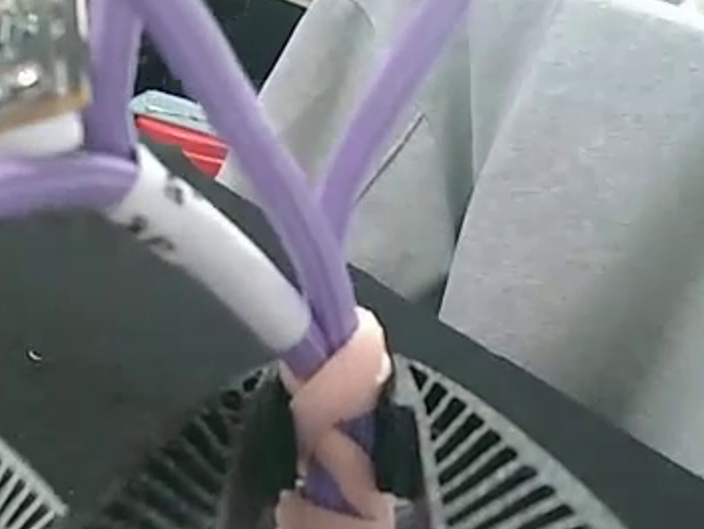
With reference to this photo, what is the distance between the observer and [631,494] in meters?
0.42

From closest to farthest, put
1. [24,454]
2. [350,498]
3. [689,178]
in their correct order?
[350,498] → [24,454] → [689,178]

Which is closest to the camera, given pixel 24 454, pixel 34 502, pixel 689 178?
pixel 34 502

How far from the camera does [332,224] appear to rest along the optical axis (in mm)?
115

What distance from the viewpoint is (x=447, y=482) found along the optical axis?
0.10 meters

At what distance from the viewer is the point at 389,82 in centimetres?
11.7

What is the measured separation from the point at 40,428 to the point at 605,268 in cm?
42.0

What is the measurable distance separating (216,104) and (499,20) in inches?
24.27

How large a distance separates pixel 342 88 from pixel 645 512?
460 mm

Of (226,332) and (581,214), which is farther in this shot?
(581,214)

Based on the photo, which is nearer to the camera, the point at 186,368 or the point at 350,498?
the point at 350,498

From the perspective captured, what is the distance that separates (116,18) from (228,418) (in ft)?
0.15

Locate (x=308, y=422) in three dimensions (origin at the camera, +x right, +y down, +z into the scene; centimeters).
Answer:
(-0.6, 2.0, 11.7)

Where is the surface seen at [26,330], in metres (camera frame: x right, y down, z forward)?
(-0.152, 0.031, 0.436)

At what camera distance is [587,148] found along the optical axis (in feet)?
2.13

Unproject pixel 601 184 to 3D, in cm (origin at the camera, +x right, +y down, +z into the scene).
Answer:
(18.1, -5.8, 64.6)

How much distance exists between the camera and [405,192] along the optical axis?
756mm

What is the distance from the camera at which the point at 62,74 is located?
91 millimetres

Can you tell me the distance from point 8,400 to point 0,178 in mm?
323

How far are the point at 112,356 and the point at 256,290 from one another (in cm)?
34.2

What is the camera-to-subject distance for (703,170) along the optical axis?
0.61 meters

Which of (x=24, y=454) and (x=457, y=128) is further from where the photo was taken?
(x=457, y=128)

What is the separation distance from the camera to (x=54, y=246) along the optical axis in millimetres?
518
